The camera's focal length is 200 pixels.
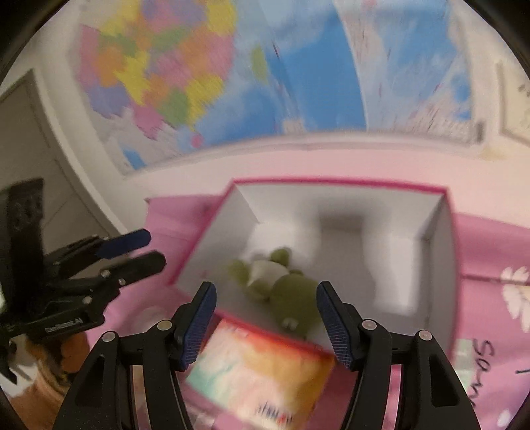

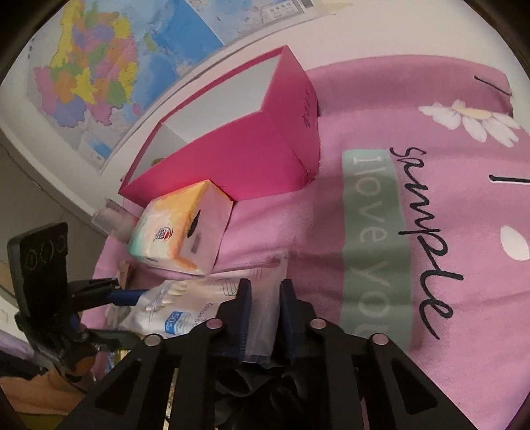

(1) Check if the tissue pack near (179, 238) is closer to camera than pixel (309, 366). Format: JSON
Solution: {"estimate": false}
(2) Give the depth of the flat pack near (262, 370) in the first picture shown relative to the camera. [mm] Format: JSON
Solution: {"estimate_mm": 146}
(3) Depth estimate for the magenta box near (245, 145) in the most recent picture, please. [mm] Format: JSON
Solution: {"estimate_mm": 146}
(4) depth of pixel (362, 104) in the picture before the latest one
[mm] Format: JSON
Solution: {"estimate_mm": 172}
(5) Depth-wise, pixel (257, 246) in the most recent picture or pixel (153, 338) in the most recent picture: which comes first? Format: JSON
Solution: {"estimate": "pixel (153, 338) in the most recent picture"}
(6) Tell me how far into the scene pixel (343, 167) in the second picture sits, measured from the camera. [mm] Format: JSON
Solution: {"estimate_mm": 174}
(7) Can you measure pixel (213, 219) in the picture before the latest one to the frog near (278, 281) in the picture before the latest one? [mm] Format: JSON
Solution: {"estimate_mm": 121}
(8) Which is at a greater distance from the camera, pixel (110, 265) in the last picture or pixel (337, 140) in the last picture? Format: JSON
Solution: {"estimate": "pixel (110, 265) in the last picture"}
